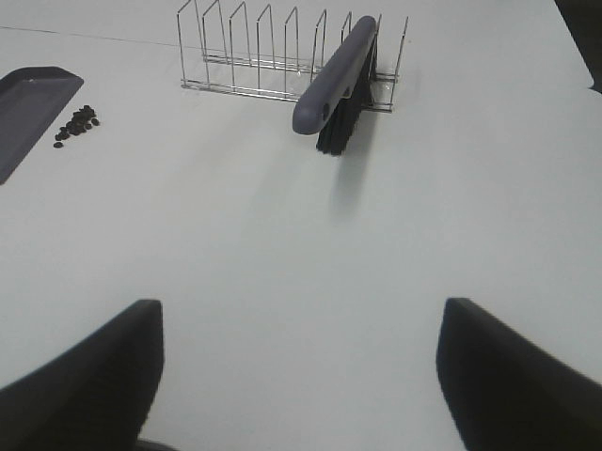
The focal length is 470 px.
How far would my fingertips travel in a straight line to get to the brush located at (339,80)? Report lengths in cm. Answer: approximately 37.0 centimeters
